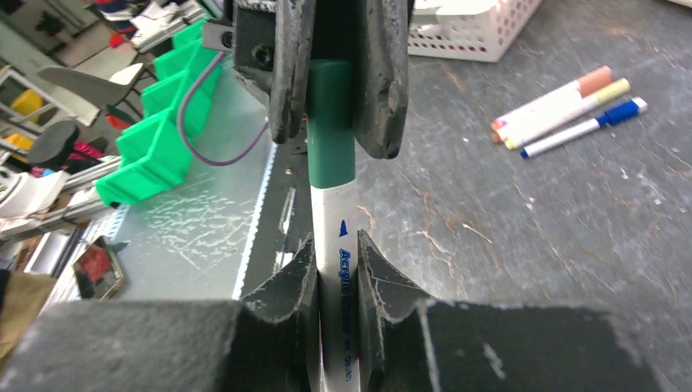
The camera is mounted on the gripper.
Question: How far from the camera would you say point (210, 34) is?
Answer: 13.6 cm

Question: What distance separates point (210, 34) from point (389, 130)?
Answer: 10.2 cm

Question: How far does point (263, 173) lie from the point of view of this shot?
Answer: 53.7 cm

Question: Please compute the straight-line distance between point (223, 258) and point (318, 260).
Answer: 40.9 cm

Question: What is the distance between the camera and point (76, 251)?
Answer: 68.1 cm

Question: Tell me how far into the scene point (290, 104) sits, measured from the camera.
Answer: 7.6 cm

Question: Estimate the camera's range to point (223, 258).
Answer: 47.7 cm

